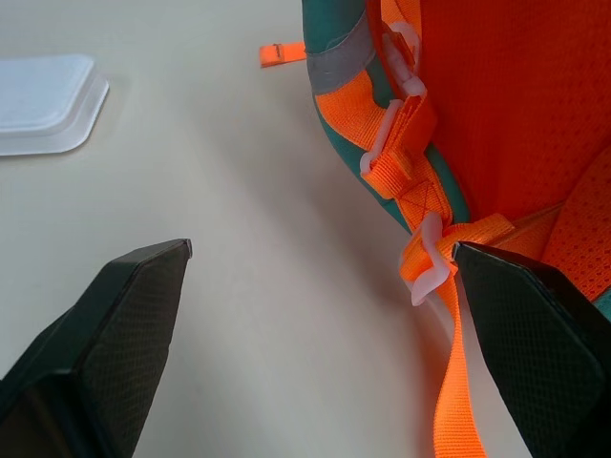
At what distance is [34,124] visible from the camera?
0.222 m

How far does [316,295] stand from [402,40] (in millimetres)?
121

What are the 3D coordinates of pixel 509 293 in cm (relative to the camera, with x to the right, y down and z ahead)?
(4.3, 1.3, 7.6)

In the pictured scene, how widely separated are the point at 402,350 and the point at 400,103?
104 mm

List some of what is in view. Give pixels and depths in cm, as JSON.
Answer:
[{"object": "strap buckle", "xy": [428, 273], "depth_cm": 13.1}]

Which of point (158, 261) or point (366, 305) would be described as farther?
point (366, 305)

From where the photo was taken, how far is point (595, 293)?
0.098 metres

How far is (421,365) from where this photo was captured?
0.160 meters

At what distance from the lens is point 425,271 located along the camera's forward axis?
0.437ft

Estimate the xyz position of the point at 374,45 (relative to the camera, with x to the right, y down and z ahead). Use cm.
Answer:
(2.7, -6.7, 13.6)

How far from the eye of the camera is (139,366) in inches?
2.78

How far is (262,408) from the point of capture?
0.501 ft

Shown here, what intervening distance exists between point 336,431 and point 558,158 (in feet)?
0.406

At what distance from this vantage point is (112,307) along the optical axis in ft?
0.206

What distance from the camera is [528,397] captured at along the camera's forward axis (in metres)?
0.069

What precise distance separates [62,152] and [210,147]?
9.3 cm

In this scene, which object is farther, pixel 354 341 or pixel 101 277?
pixel 354 341

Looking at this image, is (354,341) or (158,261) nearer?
(158,261)
